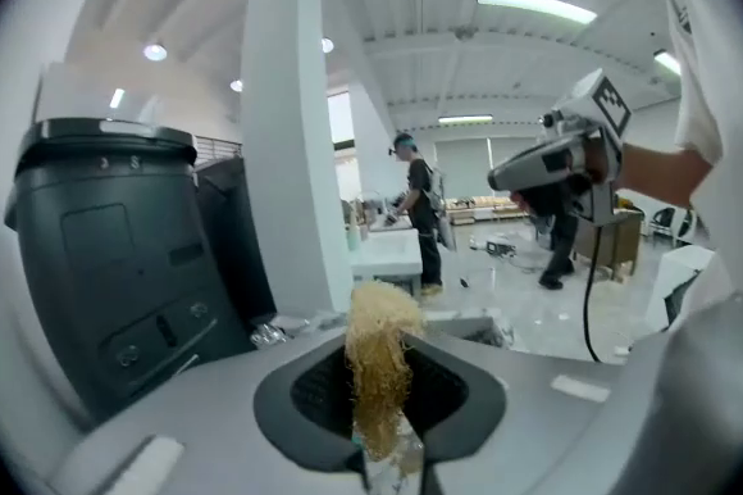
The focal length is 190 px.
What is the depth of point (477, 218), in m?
4.54
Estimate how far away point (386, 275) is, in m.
0.80
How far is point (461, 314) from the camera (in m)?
0.39
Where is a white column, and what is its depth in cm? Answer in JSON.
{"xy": [383, 176], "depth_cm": 481.9}
